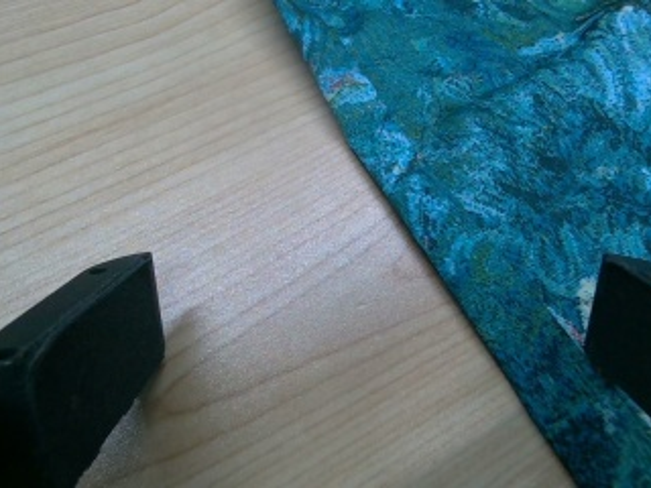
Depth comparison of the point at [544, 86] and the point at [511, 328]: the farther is the point at [544, 86].
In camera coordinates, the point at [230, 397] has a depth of 0.091 m.
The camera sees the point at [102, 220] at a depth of 0.110 m.
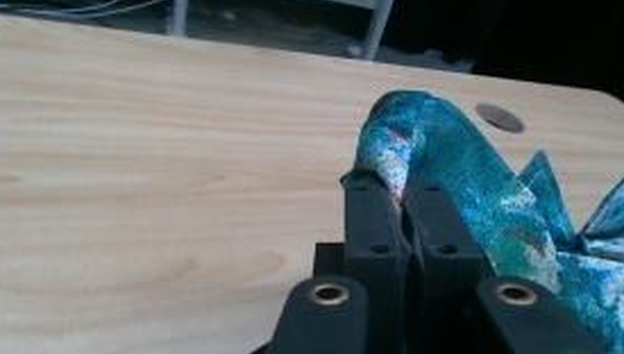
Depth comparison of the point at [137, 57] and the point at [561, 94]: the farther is the point at [561, 94].
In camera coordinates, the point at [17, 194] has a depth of 0.236 m.
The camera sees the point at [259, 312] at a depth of 0.218 m.
